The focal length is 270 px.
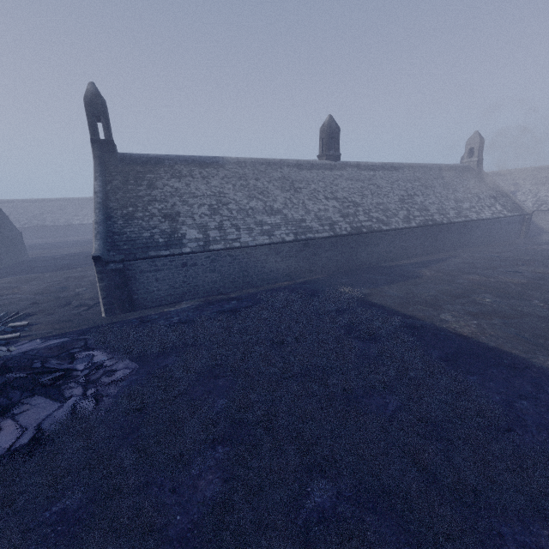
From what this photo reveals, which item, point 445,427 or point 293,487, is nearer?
point 293,487

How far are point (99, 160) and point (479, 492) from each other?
73.8 ft

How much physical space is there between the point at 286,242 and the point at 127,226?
31.7 ft

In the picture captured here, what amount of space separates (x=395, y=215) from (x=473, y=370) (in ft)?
59.1

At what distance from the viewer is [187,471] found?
5.50 meters

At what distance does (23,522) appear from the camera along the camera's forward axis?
451cm

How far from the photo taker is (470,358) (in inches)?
364

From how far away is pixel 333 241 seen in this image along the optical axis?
67.1ft

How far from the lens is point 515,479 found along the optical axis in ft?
15.8

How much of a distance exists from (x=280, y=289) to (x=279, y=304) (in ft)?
11.7

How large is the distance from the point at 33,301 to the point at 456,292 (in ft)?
84.2

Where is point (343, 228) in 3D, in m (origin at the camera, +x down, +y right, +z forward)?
(-3.50, 5.26, 20.92)

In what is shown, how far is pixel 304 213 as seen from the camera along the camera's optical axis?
67.8 feet

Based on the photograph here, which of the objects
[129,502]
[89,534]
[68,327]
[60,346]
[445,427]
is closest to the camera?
[89,534]

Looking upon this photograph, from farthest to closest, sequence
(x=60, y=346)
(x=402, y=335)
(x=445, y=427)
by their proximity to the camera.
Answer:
1. (x=60, y=346)
2. (x=402, y=335)
3. (x=445, y=427)

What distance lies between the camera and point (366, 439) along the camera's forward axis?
5.79 meters

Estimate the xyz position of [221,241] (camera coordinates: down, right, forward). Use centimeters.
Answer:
(-203, -324, 1686)

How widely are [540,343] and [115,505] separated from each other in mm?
13517

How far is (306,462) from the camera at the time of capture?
540cm

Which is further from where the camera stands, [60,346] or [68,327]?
[68,327]

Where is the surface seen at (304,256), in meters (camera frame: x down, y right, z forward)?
(-1.31, 2.11, 19.53)

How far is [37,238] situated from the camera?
61375 mm

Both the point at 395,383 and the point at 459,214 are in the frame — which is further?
the point at 459,214
